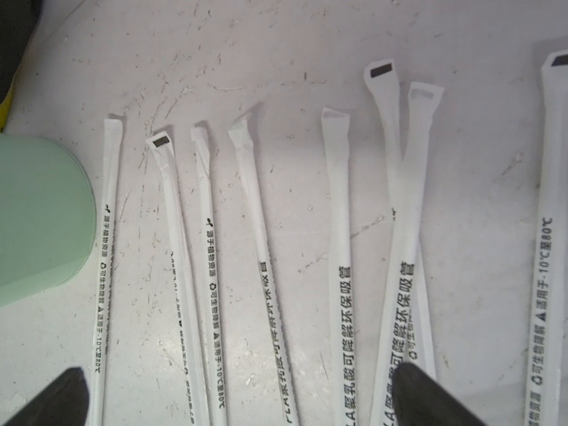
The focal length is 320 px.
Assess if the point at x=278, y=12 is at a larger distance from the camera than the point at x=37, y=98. no
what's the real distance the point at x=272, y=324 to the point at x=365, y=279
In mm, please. around 57 mm
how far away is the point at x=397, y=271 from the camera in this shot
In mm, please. around 175 mm
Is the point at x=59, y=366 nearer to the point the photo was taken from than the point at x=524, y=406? no
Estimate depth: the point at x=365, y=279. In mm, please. around 186 mm
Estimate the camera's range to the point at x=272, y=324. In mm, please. around 191 mm
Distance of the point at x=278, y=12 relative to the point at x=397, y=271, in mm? around 146 mm
